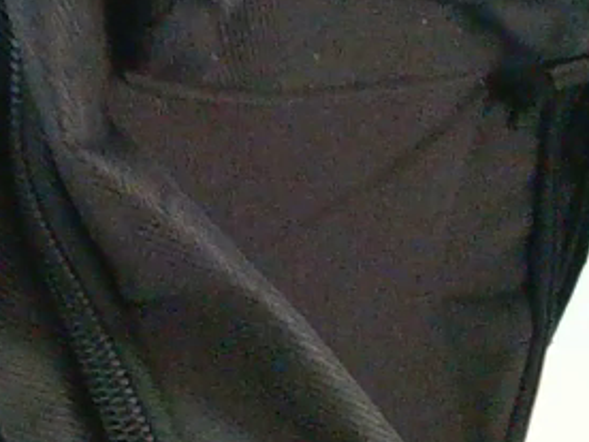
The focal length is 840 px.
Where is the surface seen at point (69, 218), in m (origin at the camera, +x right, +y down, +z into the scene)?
(-0.031, 0.000, 0.111)

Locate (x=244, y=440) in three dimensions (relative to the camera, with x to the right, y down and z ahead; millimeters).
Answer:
(-8, 34, 128)

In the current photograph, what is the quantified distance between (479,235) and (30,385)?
21.5cm

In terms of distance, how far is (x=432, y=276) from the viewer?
0.938 feet

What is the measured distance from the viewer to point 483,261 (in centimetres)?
30.7

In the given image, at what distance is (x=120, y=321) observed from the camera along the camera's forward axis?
0.116 metres

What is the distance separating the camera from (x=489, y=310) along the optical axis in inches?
12.34

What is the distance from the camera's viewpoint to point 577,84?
317 mm

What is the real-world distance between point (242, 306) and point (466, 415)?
205 millimetres

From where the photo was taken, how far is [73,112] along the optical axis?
3.98 inches

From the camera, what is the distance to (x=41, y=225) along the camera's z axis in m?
0.110

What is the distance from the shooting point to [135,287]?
0.116m

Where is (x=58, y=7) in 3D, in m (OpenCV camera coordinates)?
(-0.027, -0.025, 0.095)

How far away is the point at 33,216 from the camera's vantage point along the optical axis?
0.111m

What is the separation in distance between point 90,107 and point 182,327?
0.036 m

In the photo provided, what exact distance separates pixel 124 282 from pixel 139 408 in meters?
0.018
